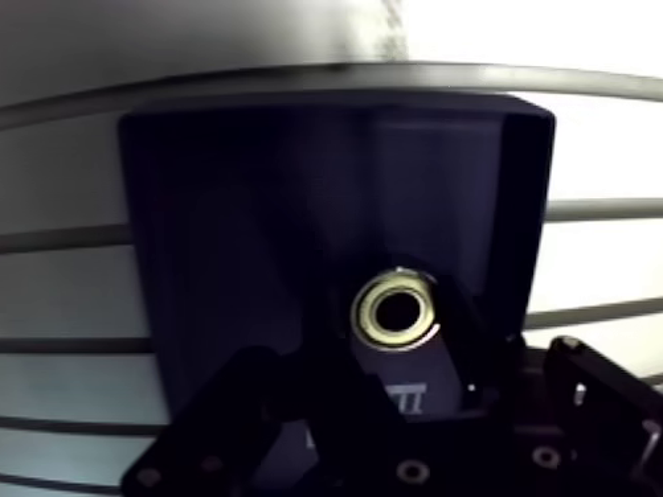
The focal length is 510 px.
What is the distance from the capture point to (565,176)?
175 mm

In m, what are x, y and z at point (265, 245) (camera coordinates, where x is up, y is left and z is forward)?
(0.001, 0.023, 0.174)

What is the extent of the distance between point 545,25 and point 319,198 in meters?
0.10

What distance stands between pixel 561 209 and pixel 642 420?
0.10 meters

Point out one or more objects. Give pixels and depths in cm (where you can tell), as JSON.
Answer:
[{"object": "dark tray", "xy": [275, 198], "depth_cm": 16.8}, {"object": "metal ring bearing", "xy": [398, 309]}]

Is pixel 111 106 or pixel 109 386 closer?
pixel 111 106

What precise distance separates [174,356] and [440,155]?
0.12 metres

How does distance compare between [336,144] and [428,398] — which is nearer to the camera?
[336,144]

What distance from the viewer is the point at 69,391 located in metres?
0.20

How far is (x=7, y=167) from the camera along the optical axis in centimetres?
15.8

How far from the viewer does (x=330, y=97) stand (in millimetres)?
154

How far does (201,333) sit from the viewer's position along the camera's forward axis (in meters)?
0.19

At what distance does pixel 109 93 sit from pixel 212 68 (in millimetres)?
38

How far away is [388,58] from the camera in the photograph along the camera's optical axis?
0.506 feet

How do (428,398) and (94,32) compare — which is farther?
(428,398)

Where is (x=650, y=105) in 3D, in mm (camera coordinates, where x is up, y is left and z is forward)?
(56, -125, 164)

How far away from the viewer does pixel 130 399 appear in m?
0.21

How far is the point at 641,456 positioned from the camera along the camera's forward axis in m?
0.10
